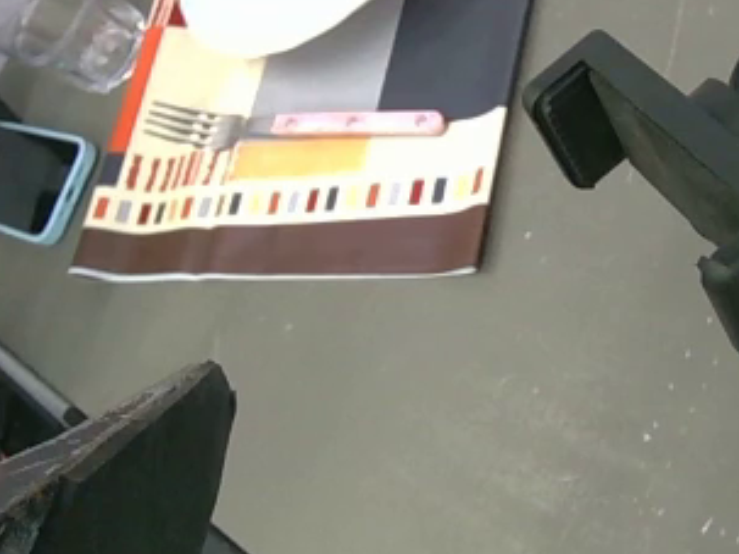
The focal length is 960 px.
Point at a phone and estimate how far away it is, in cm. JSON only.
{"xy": [20, 176], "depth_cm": 66.4}
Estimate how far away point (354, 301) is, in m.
0.478
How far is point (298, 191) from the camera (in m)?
0.526
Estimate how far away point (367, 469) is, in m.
0.437
